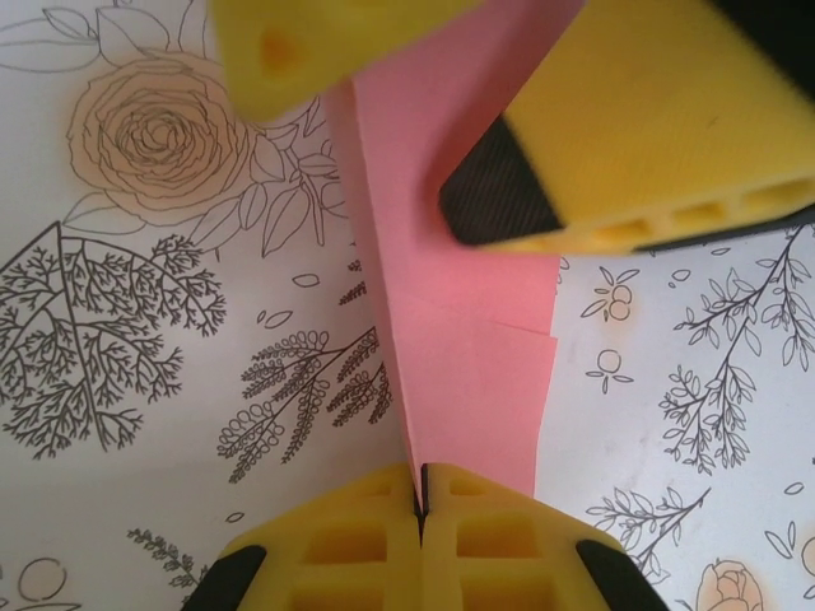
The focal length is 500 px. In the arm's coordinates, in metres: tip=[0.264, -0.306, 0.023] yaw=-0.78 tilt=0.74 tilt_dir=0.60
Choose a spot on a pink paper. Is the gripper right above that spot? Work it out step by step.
Pink paper: at (462, 312)
Going straight down, the gripper lands at: (414, 484)
Offset right in the picture ≈ 0.012 m
Offset up in the picture ≈ 0.037 m
Picture right, in the arm's axes = (cos(yaw), sin(yaw)) = (cos(-0.78), sin(-0.78)) = (0.711, -0.703)
Picture up, in the arm's axes = (-sin(yaw), cos(yaw)) = (0.703, 0.711)
Move = offset right × picture right + offset up × picture up = 0.012 × (0.711, -0.703) + 0.037 × (0.703, 0.711) = (0.035, 0.018) m
New position = tip + move = (0.264, -0.306) + (0.035, 0.018) = (0.299, -0.288) m
Length of the move = √(0.035² + 0.018²) = 0.039 m
Lined up (within 0.02 m)? 0.039 ≥ 0.02, so no
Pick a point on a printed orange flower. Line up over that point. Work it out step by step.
Printed orange flower: at (159, 140)
Going straight down, the gripper lands at: (414, 484)
Offset right in the picture ≈ -0.057 m
Offset up in the picture ≈ 0.073 m
Picture right, in the arm's axes = (cos(yaw), sin(yaw)) = (cos(-0.78), sin(-0.78)) = (0.711, -0.703)
Picture up, in the arm's axes = (-sin(yaw), cos(yaw)) = (0.703, 0.711)
Move = offset right × picture right + offset up × picture up = -0.057 × (0.711, -0.703) + 0.073 × (0.703, 0.711) = (0.011, 0.092) m
New position = tip + move = (0.264, -0.306) + (0.011, 0.092) = (0.275, -0.214) m
Length of the move = √(0.011² + 0.092²) = 0.093 m
Lined up before moving (within 0.02 m)? 0.093 ≥ 0.02, so no
